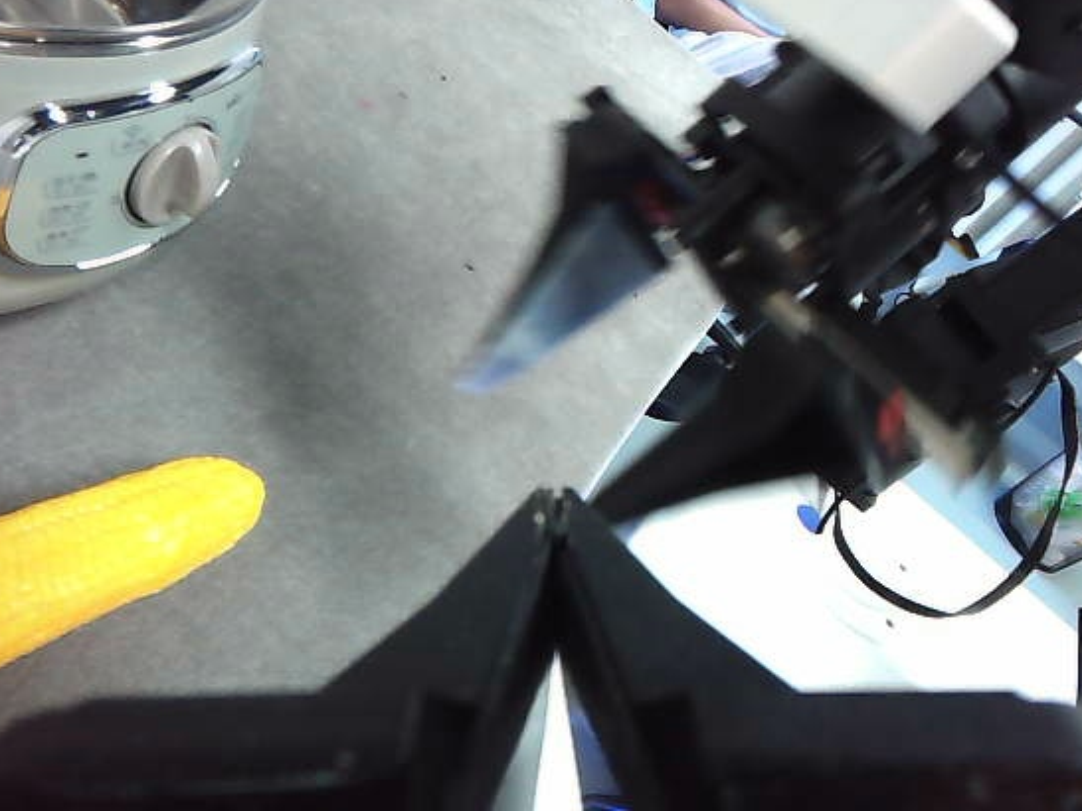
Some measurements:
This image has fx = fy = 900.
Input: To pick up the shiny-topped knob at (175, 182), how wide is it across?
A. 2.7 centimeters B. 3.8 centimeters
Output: B
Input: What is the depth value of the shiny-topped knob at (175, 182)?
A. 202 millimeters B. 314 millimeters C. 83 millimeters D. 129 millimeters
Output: B
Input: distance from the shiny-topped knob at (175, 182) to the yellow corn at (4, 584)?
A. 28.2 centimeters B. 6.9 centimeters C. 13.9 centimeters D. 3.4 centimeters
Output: C
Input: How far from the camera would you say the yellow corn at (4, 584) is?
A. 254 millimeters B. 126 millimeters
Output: A
